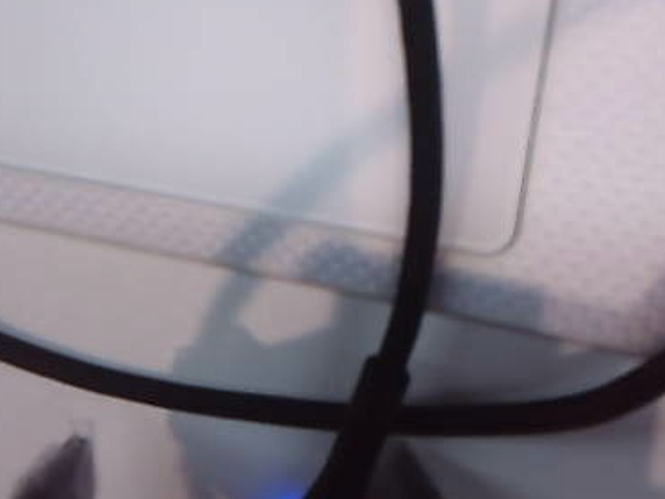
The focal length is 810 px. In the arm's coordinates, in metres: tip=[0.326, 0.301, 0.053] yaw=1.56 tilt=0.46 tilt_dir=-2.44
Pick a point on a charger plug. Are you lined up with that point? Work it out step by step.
Charger plug: at (346, 483)
Spot straight below the gripper: (272, 399)
Error right in the picture: about 0.013 m
Error up in the picture: about -0.004 m
Picture right, in the arm's axes = (cos(yaw), sin(yaw)) = (cos(1.56), sin(1.56)) = (0.011, 1.000)
Picture up, in the arm's axes = (-sin(yaw), cos(yaw)) = (-1.000, 0.011)
Move = error right * picture right + error up * picture up = 0.013 * (0.011, 1.000) + (-0.004) * (-1.000, 0.011) = (0.004, 0.013) m
Goal = tip + move = (0.326, 0.301) + (0.004, 0.013) = (0.330, 0.314) m
Distance to move = sqrt(0.004^2 + 0.013^2) = 0.014 m
Lined up (within 0.02 m)? 0.014 < 0.02, so yes
